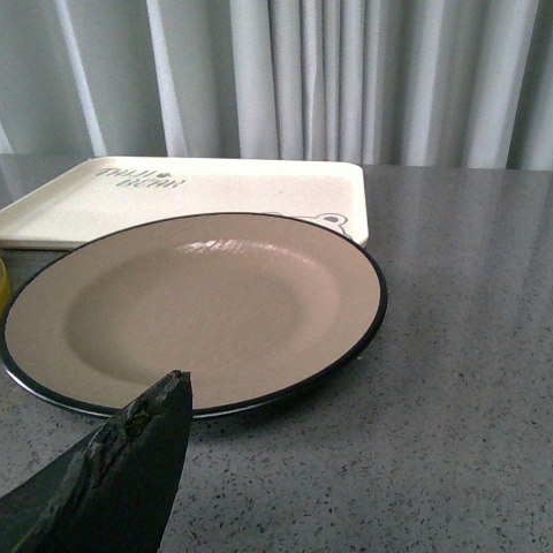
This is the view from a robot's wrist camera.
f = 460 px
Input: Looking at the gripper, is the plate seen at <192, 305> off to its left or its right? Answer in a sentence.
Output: In this image, the plate seen at <192, 305> sits on the gripper's left.
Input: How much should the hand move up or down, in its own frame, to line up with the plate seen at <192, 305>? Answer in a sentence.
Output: The gripper's vertical error to the plate seen at <192, 305>, expressed in its own frame, is 10.7 cm down.
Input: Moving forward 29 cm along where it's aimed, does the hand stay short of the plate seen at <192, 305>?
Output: no
